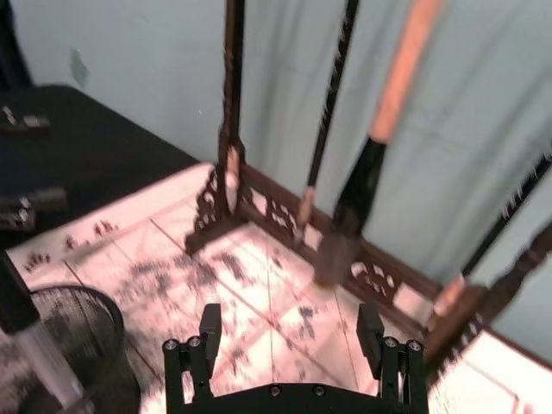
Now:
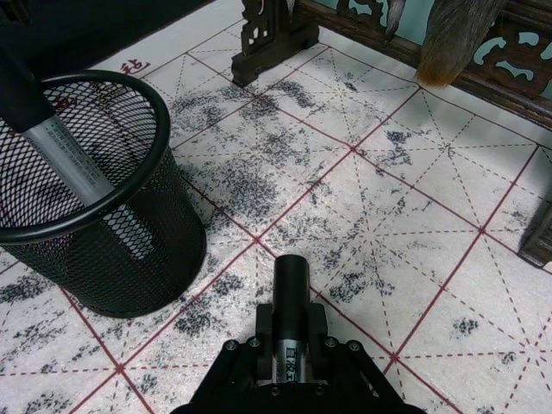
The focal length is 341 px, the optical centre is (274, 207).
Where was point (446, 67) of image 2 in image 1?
[329, 280]
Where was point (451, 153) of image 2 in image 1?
[346, 329]
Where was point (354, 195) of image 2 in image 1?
[266, 367]
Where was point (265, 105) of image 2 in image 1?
[207, 275]
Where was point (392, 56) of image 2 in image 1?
[302, 255]
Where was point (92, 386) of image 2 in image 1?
out of view
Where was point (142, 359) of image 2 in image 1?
out of view
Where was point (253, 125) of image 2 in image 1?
[194, 294]
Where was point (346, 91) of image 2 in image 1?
[272, 267]
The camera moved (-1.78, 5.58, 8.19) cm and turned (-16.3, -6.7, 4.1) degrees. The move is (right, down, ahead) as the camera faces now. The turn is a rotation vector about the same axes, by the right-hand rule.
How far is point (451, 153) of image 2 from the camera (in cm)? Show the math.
In image 1: (346, 329)
Lens distortion: small
Without the rotation = (346, 329) rotated by (16.3, 6.7, -4.1) degrees = (389, 223)
Parallax in y = 223 - 153 = 70 px
Pixels from centre = 223 - 207 = 16 px
Depth = (focal length * move down - pixels from centre * move ahead) / parallax = (341 * 5.58 - 16 * 8.19) / 70 = (1902.78 - 131.04) / 70 = 1771.74 / 70 = 25.3 cm
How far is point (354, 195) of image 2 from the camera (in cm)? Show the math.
In image 1: (266, 367)
Lens distortion: small
Without the rotation = (266, 367) rotated by (16.3, 6.7, -4.1) degrees = (312, 259)
Parallax in y = 259 - 195 = 64 px
Pixels from centre = 259 - 207 = 52 px
Depth = (focal length * move down - pixels from centre * move ahead) / parallax = (341 * 5.58 - 52 * 8.19) / 64 = (1902.78 - 425.88) / 64 = 1476.9 / 64 = 23.1 cm
